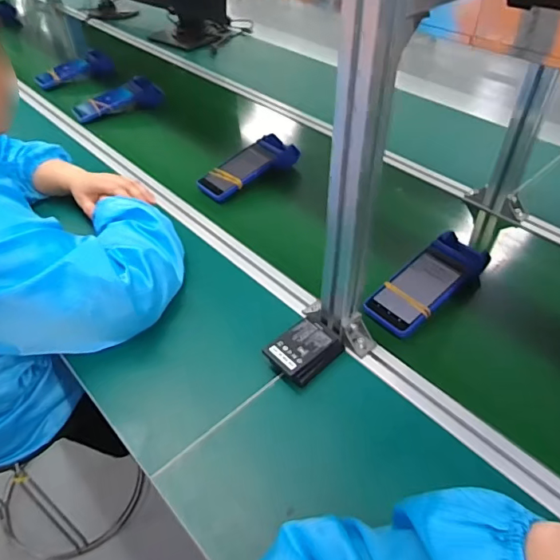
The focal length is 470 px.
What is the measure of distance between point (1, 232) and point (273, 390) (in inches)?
15.23

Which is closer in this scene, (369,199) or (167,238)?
(369,199)

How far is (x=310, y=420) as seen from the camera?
0.588 meters

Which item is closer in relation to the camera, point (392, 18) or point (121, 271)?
point (392, 18)

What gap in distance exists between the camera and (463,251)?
0.750 meters

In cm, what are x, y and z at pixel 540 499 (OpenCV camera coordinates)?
(28.6, 24.1, 51.7)

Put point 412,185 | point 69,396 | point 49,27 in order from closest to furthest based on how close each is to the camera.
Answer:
point 69,396 → point 412,185 → point 49,27

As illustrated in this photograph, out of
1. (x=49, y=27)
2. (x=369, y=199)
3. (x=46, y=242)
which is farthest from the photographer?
(x=49, y=27)

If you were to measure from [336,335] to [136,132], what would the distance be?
1.455 m

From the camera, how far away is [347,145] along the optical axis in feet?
1.546

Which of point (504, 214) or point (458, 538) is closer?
point (458, 538)

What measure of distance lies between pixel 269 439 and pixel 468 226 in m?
0.602

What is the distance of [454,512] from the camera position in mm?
302

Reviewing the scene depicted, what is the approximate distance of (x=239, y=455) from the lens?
0.555 m

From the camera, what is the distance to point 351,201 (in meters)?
0.509

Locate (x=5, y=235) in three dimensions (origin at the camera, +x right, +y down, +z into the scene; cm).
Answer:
(-33.1, -5.3, 56.8)

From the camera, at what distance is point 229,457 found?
0.553 meters

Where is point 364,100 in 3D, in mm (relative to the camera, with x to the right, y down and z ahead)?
(78, -164, 429)

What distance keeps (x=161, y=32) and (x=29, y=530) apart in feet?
5.321

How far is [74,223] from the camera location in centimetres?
94.6

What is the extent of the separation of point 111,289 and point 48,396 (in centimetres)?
31.3

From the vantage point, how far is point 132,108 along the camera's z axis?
1.228 metres

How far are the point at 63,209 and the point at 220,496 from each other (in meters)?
0.676
